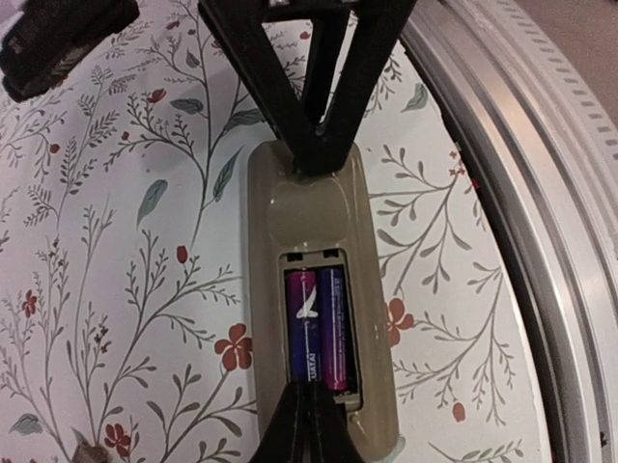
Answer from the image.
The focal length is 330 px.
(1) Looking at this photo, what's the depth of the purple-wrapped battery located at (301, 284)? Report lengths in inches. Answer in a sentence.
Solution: Looking through the camera, the purple-wrapped battery located at (301, 284) is about 4.4 in away.
